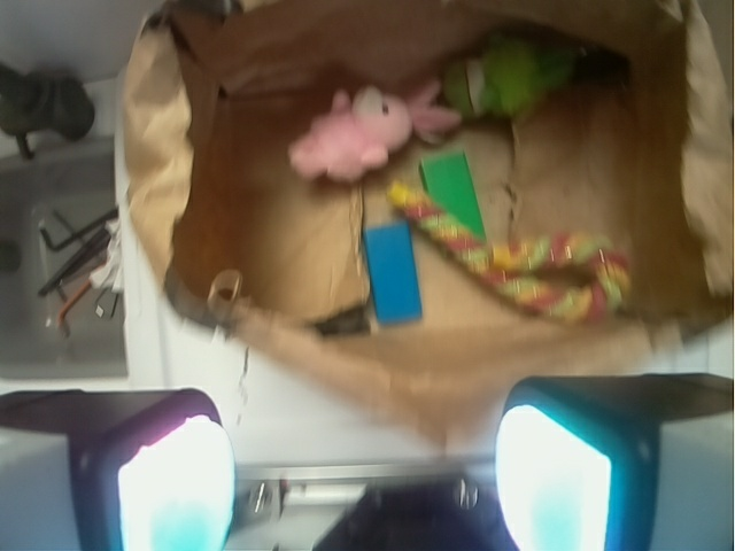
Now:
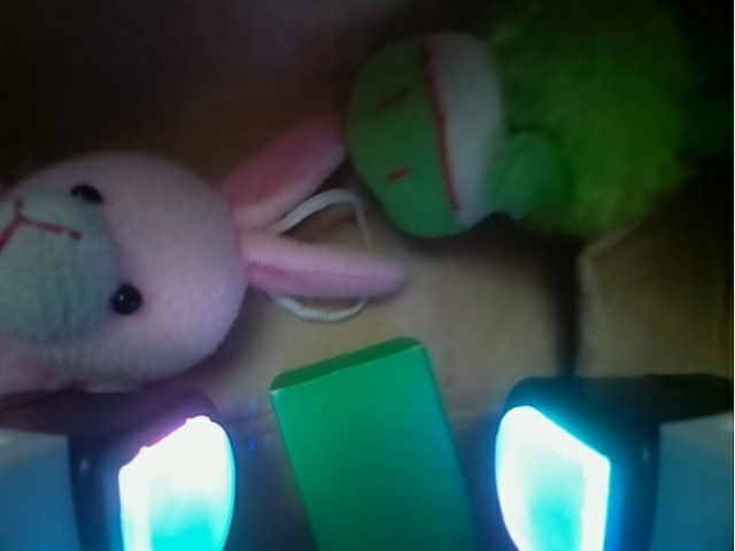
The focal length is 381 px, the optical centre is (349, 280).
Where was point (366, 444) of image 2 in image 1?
[447, 179]
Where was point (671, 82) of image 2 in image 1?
[526, 70]
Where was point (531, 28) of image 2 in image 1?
[492, 57]
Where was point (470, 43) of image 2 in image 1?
[477, 61]
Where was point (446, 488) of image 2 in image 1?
[471, 192]
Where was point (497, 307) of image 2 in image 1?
[491, 144]
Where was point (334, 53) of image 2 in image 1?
[436, 60]
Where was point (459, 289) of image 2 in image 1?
[478, 139]
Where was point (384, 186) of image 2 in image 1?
[453, 103]
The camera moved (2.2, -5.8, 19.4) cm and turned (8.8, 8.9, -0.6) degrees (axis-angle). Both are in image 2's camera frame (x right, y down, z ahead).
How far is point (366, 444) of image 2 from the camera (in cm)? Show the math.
Match in image 1: (447, 179)
Lens distortion: small
With the camera's turn undone = (447, 179) rotated by (-8.8, -8.9, 0.6) degrees = (385, 242)
Disparity in y = 242 − 444 = -202 px
Pixels from centre = 242 − 280 = -38 px
Depth = (focal length × move down − pixels from centre × move ahead) ÷ disparity = (381 × (-5.8) − (-38) × 19.4) ÷ (-202) = (-2209.8 − (-737.2)) ÷ (-202) = -1472.6 ÷ (-202) = 7.3 cm
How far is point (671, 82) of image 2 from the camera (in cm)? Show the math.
Match in image 1: (526, 70)
Lens distortion: too large to triangulate
Depth ≈ 5.0 cm
